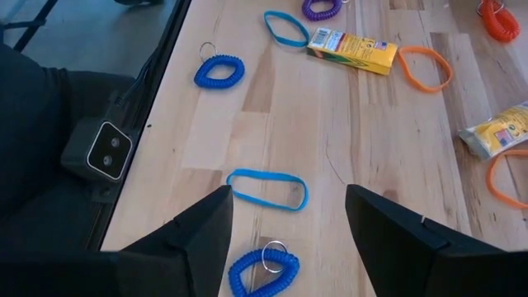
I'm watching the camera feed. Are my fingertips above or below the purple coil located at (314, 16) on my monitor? The fingertips appear below the purple coil located at (314, 16) in the photo.
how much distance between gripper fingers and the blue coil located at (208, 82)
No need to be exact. Around 0.23 metres, I'd say.
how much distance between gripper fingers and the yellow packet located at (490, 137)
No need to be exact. Around 0.23 metres, I'd say.
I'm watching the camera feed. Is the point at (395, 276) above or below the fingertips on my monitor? In the camera image, the point at (395, 276) is below the fingertips.
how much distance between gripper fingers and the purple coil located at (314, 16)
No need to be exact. Around 0.30 metres, I'd say.
